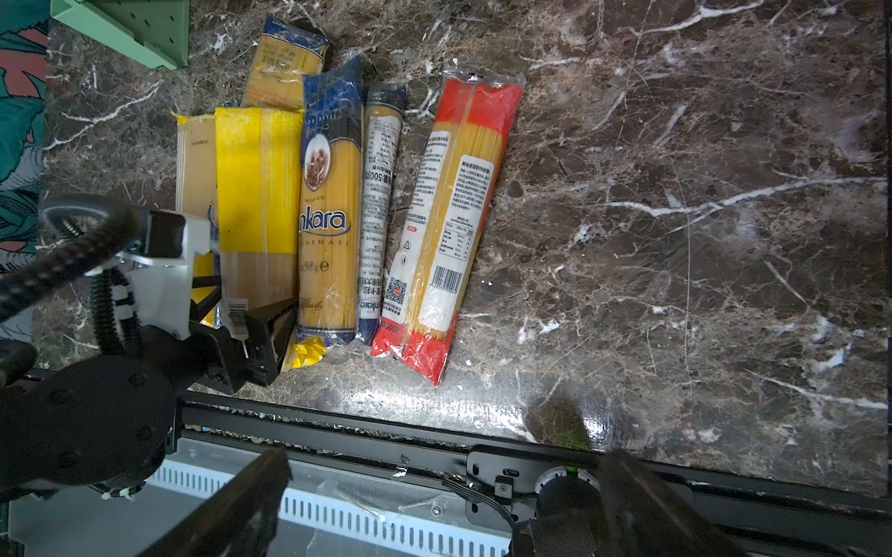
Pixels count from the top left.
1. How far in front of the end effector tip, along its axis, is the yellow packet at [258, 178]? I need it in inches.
Roughly 11.1 in.
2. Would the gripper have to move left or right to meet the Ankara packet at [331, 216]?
Left.
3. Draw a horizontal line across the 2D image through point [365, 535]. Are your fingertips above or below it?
Above.
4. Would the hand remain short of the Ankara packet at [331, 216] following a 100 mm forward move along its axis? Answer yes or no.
Yes.
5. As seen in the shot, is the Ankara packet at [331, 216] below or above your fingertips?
Above.
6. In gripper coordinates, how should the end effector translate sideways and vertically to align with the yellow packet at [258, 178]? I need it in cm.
Left by 18.8 cm, up by 3.7 cm.
